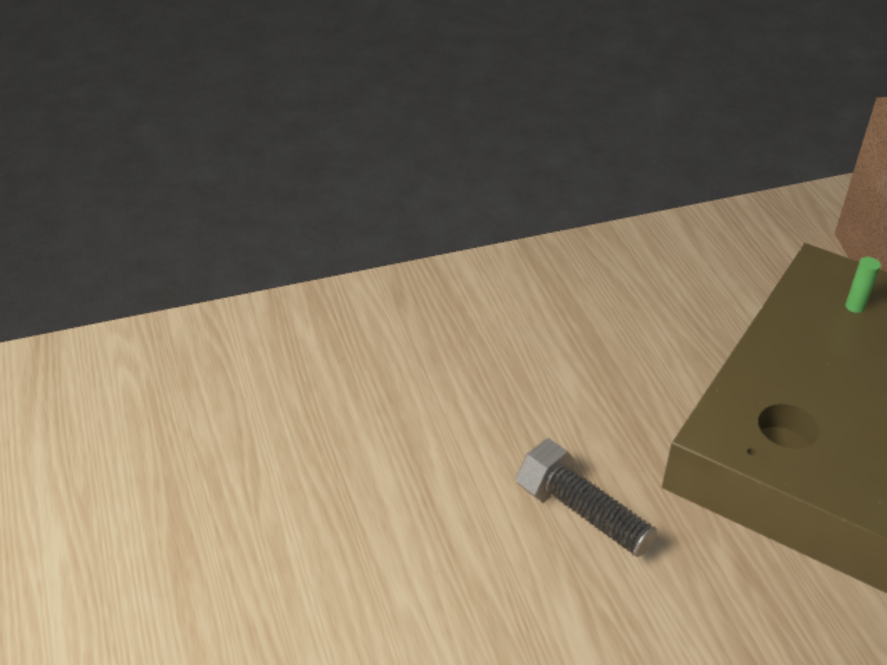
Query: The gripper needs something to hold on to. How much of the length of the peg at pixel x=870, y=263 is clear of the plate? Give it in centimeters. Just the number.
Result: 2.8
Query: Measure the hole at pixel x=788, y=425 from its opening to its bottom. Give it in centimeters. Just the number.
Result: 1.6
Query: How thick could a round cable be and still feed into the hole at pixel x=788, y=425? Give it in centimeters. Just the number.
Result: 2.8
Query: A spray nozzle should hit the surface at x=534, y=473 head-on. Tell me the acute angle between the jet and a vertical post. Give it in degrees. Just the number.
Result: 60
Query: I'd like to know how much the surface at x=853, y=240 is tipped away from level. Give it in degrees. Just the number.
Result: 90
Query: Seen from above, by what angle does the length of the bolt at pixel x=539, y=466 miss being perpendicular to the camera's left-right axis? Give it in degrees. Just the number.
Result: 46
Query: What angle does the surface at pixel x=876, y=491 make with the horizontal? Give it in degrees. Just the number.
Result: 0
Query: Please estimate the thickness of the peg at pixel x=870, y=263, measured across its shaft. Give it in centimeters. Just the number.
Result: 1.0
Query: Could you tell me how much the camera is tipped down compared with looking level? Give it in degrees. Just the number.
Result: 43
